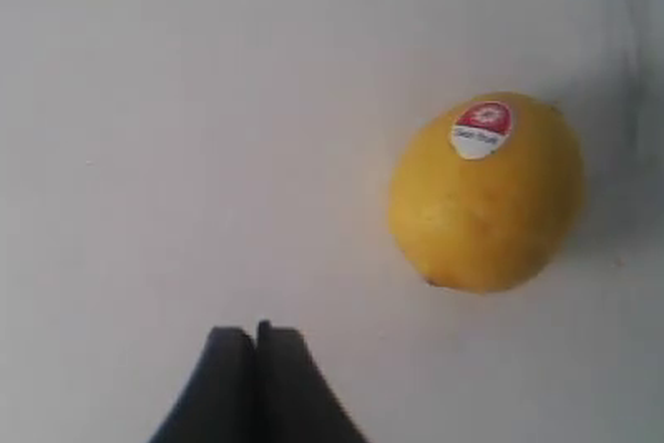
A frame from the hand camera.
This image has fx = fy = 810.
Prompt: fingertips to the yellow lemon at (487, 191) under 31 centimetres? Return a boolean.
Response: True

